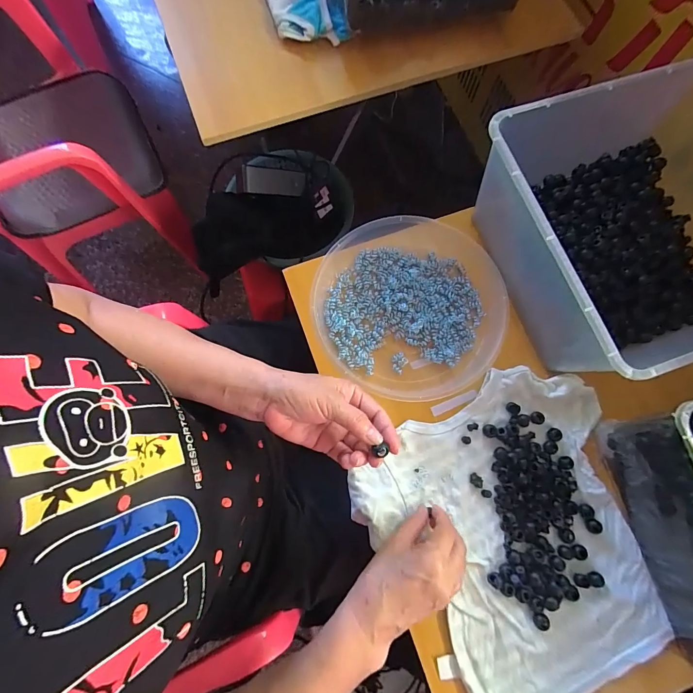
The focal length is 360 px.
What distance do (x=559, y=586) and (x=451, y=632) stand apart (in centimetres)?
12.3

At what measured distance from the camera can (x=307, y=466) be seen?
48.5 centimetres

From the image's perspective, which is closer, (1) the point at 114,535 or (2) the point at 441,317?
(1) the point at 114,535

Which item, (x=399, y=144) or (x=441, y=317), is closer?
(x=441, y=317)

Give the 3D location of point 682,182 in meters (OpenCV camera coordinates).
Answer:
(0.469, -0.229, 0.500)

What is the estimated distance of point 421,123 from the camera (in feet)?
3.829

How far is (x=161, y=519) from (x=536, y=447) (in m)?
0.394

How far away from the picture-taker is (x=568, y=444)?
1.397ft

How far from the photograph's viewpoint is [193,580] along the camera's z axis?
25.4 cm

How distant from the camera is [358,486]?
1.366ft

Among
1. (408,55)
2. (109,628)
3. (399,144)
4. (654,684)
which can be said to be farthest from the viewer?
(399,144)

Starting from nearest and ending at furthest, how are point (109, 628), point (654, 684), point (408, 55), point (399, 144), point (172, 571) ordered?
point (109, 628)
point (172, 571)
point (654, 684)
point (408, 55)
point (399, 144)

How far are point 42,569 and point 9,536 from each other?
0.026 meters

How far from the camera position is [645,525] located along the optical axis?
0.410m

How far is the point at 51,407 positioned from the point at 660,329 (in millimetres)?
620

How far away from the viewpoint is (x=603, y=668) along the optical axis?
0.375 meters

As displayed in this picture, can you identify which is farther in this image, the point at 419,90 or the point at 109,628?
the point at 419,90

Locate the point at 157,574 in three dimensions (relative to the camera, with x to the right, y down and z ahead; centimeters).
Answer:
(-12.2, 14.7, 23.1)

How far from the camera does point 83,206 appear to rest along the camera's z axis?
717 mm

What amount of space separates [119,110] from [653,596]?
3.948ft

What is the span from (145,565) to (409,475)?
0.278 metres

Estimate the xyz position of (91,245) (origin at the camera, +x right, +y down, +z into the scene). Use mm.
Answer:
(-751, -297, 1057)

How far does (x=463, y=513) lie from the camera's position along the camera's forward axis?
1.333ft
